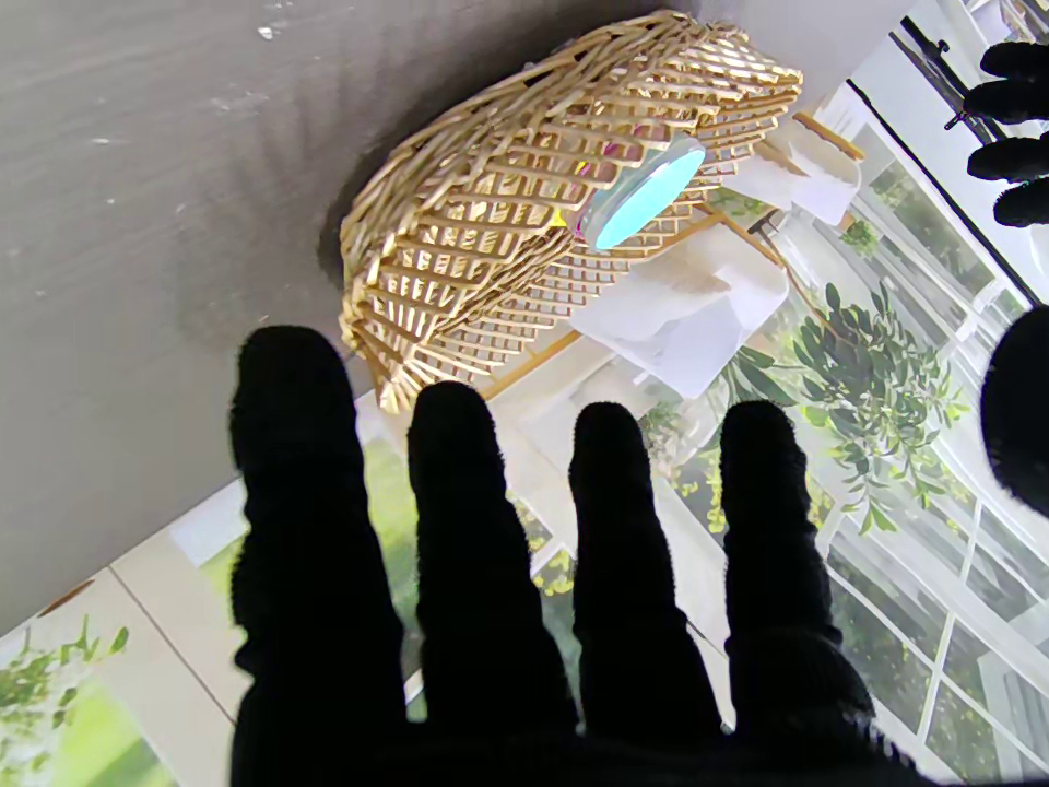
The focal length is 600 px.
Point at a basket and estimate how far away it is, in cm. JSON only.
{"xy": [469, 263], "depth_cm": 24.1}
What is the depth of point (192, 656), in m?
0.449
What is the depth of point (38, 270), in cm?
17.9
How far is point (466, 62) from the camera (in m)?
0.248
